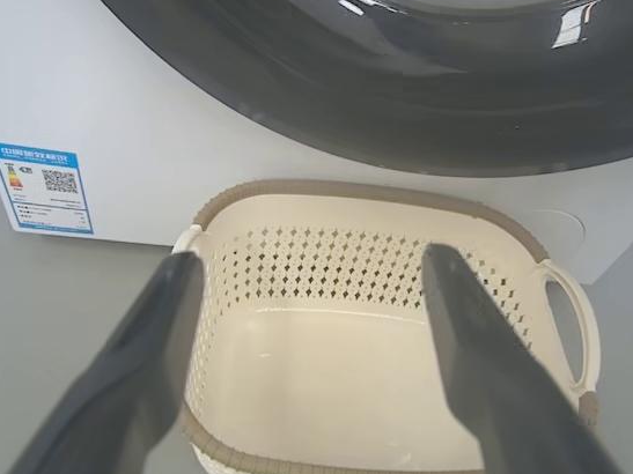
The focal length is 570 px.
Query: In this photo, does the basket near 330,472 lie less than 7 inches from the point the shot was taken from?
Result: No.
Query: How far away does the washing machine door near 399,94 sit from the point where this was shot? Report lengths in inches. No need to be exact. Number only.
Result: 13
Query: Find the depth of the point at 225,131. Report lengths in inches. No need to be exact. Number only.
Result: 16
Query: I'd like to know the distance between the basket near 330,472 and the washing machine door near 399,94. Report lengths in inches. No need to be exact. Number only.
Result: 9
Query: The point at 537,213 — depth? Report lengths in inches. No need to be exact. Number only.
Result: 19
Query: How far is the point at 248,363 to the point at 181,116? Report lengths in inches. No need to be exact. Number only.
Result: 8
